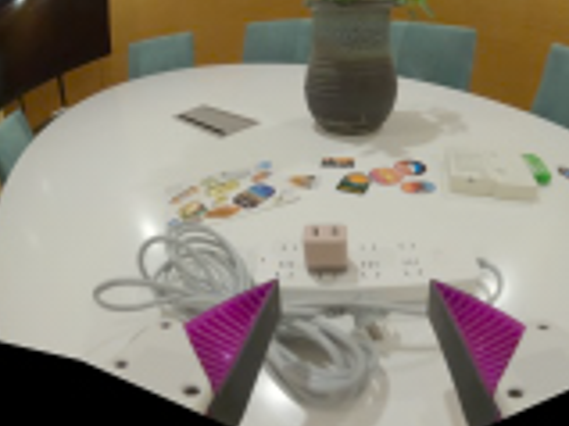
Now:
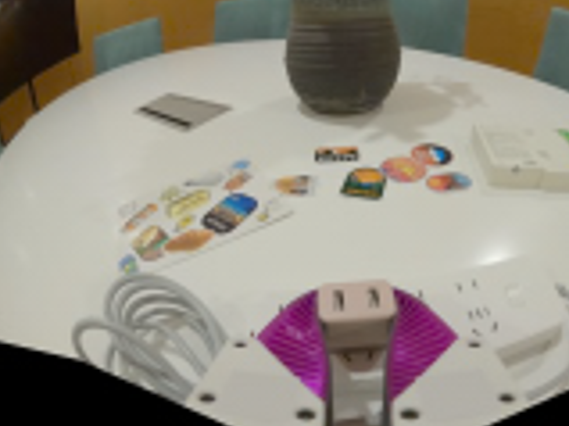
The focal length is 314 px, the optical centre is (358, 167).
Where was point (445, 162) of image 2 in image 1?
[419, 173]
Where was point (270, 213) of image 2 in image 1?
[283, 197]
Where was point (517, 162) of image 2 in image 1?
[471, 175]
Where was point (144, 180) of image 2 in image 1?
[187, 170]
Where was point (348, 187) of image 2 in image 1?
[342, 185]
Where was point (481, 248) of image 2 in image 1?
[430, 232]
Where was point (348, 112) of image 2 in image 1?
[352, 133]
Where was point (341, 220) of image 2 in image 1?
[333, 205]
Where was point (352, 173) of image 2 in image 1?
[346, 176]
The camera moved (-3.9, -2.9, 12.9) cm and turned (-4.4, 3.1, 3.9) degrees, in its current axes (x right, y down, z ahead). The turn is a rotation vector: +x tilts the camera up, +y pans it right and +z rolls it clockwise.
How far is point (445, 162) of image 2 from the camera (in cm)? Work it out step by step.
Match in image 1: (419, 173)
Lens distortion: small
Corrected for the turn = (419, 173) rotated by (4.4, -3.1, -3.9) degrees = (401, 145)
Disparity in x = 401 - 445 = -44 px
Pixels from centre = 401 - 358 = 43 px
Depth = (focal length * move right - pixels from centre * move ahead) / disparity = (314 * (-3.9) - 43 * 12.9) / (-44) = (-1224.6 - 554.7) / (-44) = -1779.3 / (-44) = 40.4 cm
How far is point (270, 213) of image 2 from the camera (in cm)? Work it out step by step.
Match in image 1: (283, 197)
Lens distortion: small
Corrected for the turn = (283, 197) rotated by (4.4, -3.1, -3.9) degrees = (267, 179)
Disparity in y = 179 - 213 = -34 px
Pixels from centre = 179 - 167 = 12 px
Depth = (focal length * move down - pixels from centre * move ahead) / disparity = (314 * (-2.9) - 12 * 12.9) / (-34) = (-910.6 - 154.8) / (-34) = -1065.4 / (-34) = 31.3 cm
